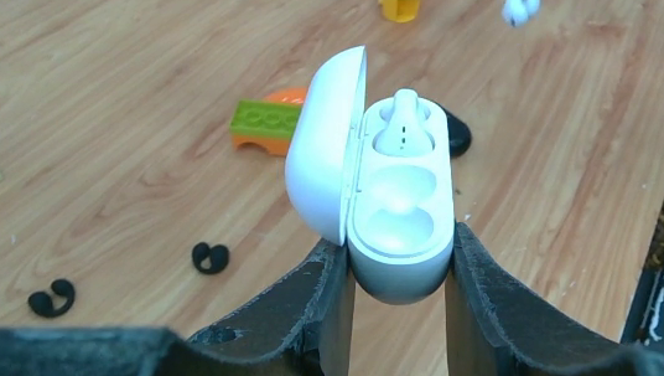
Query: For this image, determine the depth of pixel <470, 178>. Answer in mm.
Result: 443 mm
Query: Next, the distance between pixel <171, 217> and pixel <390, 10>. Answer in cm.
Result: 31.4 cm
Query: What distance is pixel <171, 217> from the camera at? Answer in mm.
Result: 428 mm
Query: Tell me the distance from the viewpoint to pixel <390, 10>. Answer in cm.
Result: 56.7 cm
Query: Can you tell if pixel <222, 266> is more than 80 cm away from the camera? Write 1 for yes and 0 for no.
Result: 0
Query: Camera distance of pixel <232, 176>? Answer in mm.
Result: 451 mm
